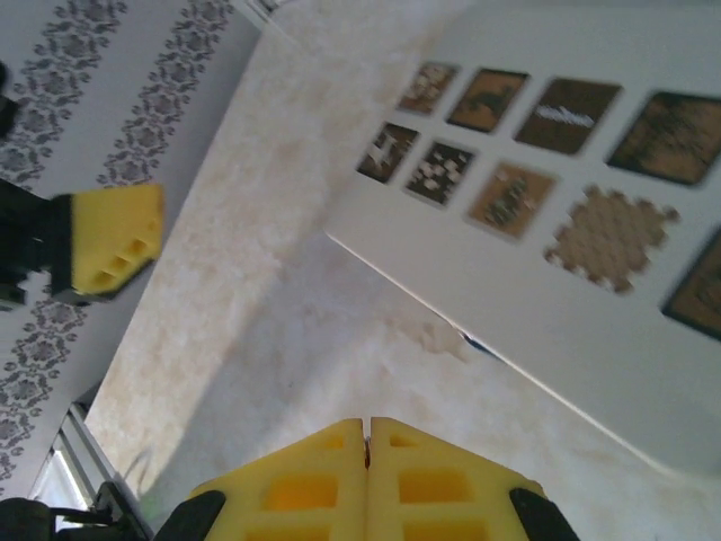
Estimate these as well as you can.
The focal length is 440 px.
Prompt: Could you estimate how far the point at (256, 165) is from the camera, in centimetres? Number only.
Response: 57.7

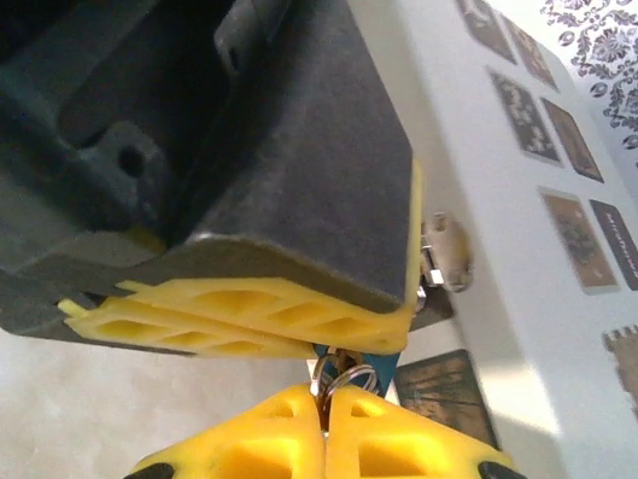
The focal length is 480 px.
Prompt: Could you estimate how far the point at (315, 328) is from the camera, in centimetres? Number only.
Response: 7.7

